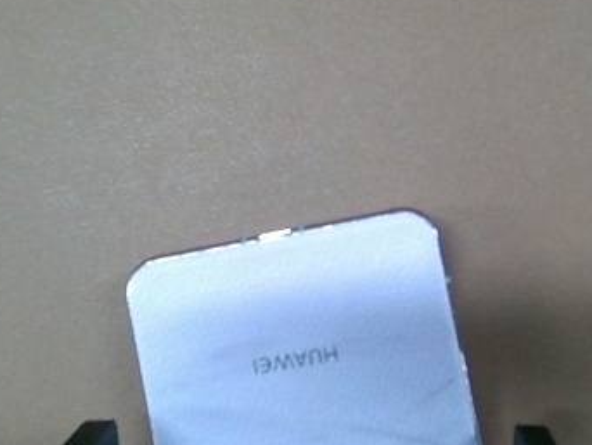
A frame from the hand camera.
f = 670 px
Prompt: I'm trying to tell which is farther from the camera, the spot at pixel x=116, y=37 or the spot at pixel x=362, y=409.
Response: the spot at pixel x=116, y=37

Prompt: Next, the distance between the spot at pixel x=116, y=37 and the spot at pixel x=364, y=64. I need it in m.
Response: 0.07 m

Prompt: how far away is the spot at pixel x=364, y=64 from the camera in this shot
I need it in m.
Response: 0.17 m

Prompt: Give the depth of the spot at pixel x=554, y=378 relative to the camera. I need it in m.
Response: 0.17 m

